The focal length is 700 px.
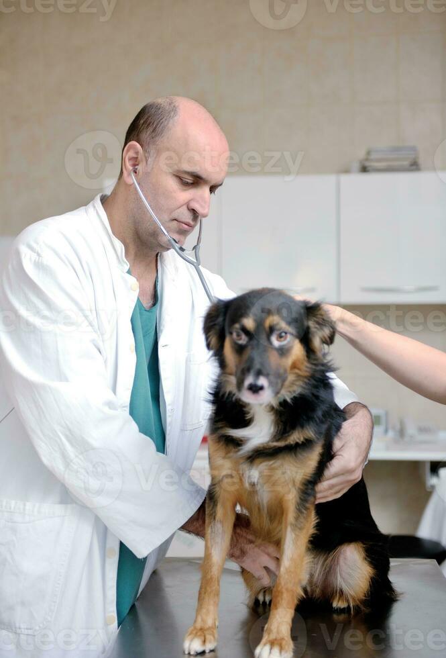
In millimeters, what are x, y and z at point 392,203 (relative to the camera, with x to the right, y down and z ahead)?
(849, -628, 3531)

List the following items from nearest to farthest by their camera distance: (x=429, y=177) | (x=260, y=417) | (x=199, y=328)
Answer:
(x=260, y=417) → (x=199, y=328) → (x=429, y=177)

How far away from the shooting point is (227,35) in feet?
13.1

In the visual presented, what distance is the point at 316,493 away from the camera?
1.25 m

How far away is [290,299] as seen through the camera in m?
1.22

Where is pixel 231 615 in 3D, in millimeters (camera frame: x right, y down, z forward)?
(15, 529, 1302)

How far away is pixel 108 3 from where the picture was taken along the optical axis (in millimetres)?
4059

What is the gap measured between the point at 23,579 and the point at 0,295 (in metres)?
0.55

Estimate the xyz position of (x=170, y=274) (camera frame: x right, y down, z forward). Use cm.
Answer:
(-12, -13, 166)

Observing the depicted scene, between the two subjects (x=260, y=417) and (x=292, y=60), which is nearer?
(x=260, y=417)

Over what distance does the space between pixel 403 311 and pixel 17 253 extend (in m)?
2.94

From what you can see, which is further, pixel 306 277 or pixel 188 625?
pixel 306 277

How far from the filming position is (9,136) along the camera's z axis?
4145 millimetres

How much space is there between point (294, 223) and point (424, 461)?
4.89ft

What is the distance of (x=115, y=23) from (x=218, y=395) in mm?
3393

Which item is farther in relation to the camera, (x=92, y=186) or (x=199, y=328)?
(x=92, y=186)

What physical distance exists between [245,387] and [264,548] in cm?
40

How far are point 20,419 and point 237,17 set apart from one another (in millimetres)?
3275

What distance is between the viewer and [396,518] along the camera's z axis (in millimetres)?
3986

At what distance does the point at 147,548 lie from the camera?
4.23 ft

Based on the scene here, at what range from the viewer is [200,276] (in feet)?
4.86

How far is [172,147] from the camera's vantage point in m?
1.50

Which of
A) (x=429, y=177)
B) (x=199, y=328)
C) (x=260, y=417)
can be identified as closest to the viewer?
(x=260, y=417)
